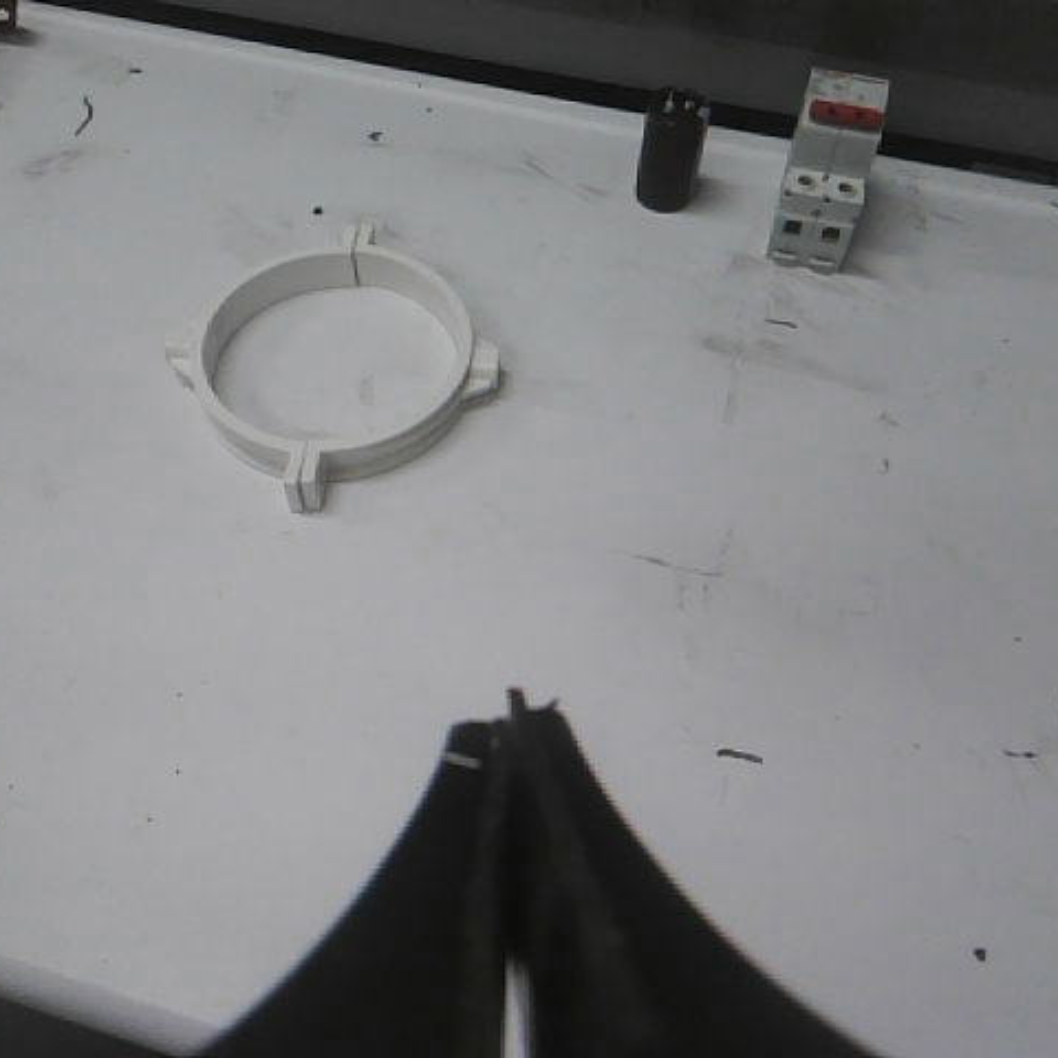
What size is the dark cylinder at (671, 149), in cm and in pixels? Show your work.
Actual span: about 5.5 cm
Edge pixels: (661, 209), (681, 92)
Span in the image = sqrt((681 - 661)^2 + (209 - 92)^2) = 119 px
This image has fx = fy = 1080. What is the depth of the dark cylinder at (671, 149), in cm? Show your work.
Distance = focal length * actual span / span in the image = 1080 * 5.5 / 119 = 49.9 cm
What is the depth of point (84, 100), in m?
0.599
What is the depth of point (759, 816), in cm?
37.2
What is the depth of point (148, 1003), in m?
0.337
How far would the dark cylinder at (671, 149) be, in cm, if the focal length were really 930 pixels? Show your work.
Distance = focal length * actual span / span in the image = 930 * 5.5 / 119 = 43.0 cm
